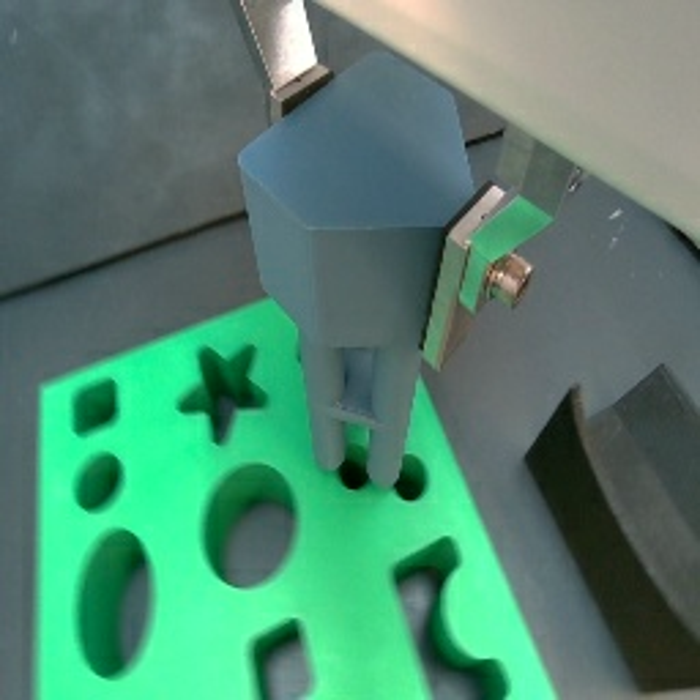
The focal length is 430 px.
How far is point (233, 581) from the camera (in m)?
0.270
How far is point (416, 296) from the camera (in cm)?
13.5
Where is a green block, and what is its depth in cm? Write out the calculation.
Location: (140, 468)
Endpoints: (39, 500), (468, 500)
Apparent span = 468 - 39 = 429 px
True span ≈ 24.6 cm
Depth = focal length · true span / apparent span = 430 · 24.6 / 429 = 24.7 cm
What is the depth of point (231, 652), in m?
0.211
